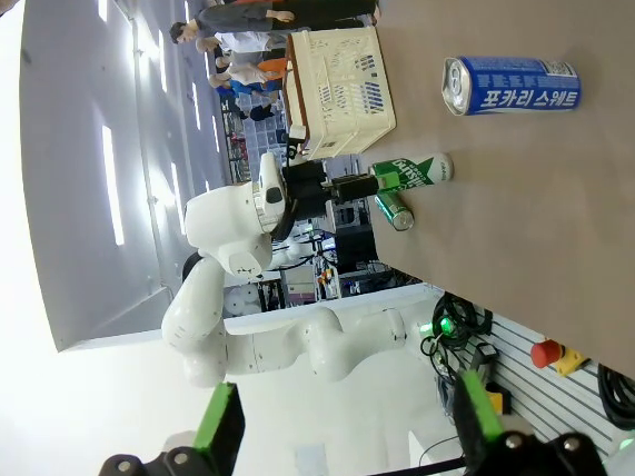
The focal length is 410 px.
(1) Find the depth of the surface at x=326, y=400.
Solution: Approximately 121.0 centimeters
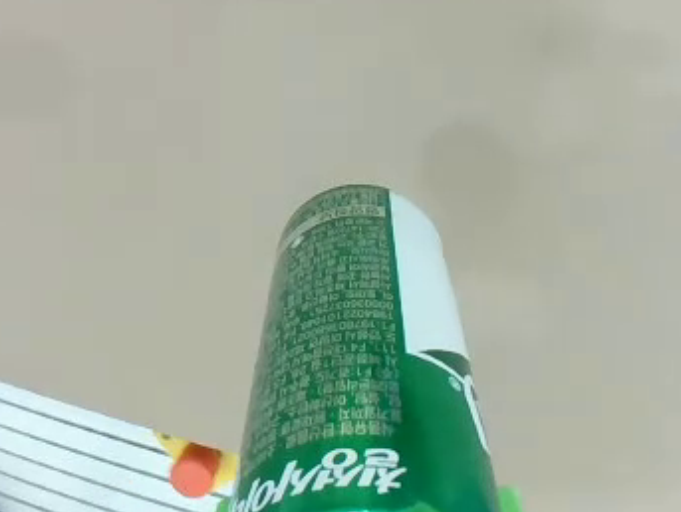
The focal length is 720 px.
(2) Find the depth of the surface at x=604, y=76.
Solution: Approximately 39.4 centimeters
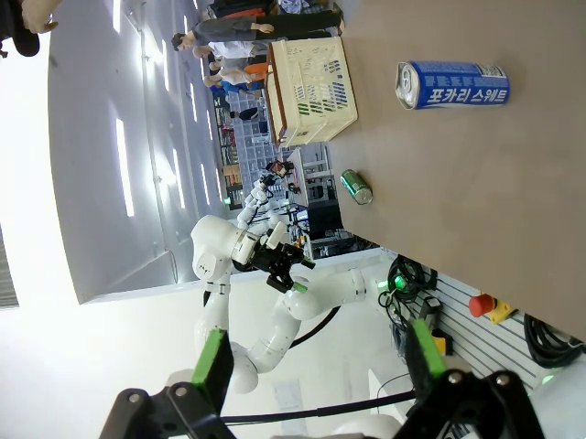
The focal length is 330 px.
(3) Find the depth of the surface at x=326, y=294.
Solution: Approximately 102.4 centimeters
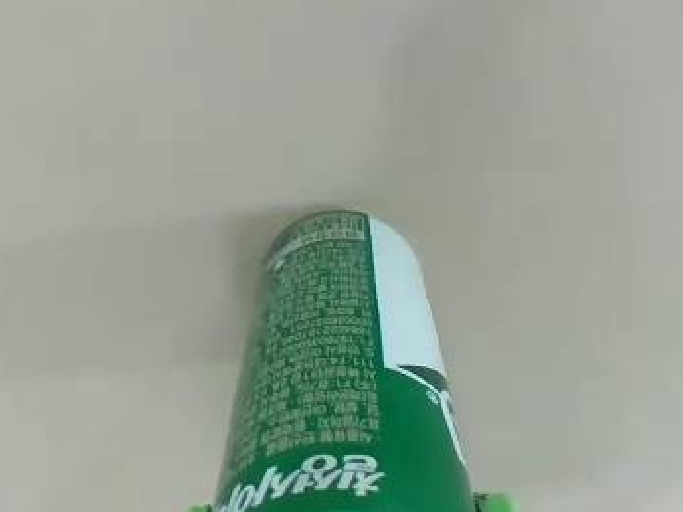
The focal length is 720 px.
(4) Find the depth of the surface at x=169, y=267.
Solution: Approximately 22.8 centimeters
